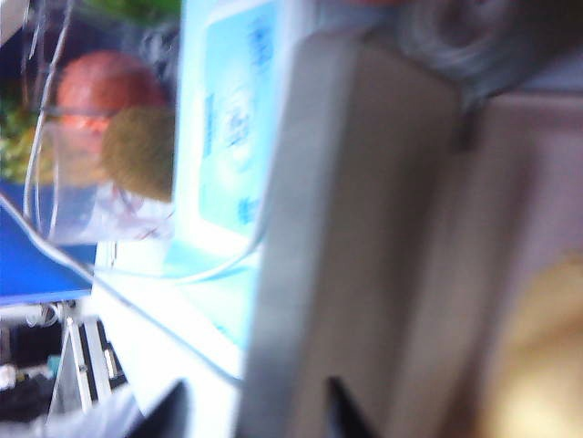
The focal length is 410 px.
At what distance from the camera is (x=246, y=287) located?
0.172 metres

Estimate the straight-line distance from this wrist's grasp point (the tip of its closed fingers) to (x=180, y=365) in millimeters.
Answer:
248

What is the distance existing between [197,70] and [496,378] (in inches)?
6.96

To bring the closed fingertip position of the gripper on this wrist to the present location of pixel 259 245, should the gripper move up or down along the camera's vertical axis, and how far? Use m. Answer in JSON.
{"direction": "up", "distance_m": 0.027}

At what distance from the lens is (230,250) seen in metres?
0.180

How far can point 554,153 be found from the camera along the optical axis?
0.387 ft

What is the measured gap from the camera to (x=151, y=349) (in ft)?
1.205

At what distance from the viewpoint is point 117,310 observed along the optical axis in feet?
1.479

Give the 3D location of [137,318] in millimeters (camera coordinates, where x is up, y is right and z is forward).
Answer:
(-97, -153, 400)

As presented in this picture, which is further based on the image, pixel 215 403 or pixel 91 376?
pixel 91 376

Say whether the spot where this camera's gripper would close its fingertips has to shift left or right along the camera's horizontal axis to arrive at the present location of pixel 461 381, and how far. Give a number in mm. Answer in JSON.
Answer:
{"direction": "right", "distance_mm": 64}

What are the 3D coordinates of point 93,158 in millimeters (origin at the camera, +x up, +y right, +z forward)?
(36, -124, 255)

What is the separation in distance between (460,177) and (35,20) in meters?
0.305

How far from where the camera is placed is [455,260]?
14.0 centimetres

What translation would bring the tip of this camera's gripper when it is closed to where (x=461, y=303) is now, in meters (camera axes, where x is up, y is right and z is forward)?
(0.009, 0.064, 0.043)

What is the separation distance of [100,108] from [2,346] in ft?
15.423

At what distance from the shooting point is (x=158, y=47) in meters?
0.313

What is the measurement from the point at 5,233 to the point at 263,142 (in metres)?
0.429

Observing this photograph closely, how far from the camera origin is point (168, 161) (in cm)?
22.6

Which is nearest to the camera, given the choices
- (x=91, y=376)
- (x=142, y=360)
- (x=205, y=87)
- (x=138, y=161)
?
(x=205, y=87)

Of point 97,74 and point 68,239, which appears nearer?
point 68,239

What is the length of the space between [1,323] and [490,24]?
16.609ft

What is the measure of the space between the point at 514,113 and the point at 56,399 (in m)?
2.880

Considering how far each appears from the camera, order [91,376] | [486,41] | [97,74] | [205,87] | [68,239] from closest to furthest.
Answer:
1. [486,41]
2. [205,87]
3. [68,239]
4. [97,74]
5. [91,376]

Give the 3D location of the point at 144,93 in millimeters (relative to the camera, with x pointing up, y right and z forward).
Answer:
(90, -110, 300)

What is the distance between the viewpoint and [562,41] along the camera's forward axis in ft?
0.380
